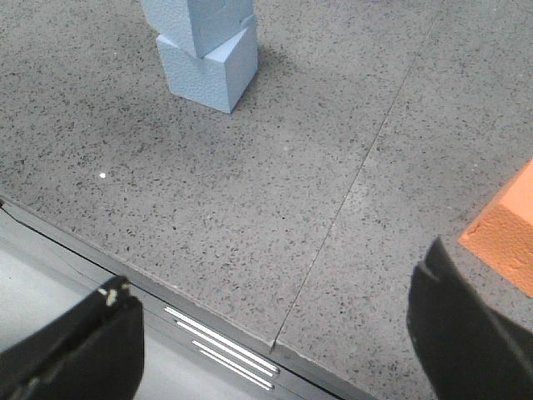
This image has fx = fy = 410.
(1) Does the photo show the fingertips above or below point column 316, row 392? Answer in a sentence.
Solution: In the photo, the fingertips are above point column 316, row 392.
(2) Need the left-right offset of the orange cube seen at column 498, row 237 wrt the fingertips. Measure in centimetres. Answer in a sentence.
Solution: The arm's lateral step to align the jaws with the orange cube seen at column 498, row 237 is 14.7cm to the right.
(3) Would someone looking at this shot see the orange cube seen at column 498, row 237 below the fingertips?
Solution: No.
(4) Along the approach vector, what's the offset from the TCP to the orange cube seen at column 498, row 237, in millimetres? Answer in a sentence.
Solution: Looking down the gripper's axis, the fingertips are behind the orange cube seen at column 498, row 237 by 141mm.
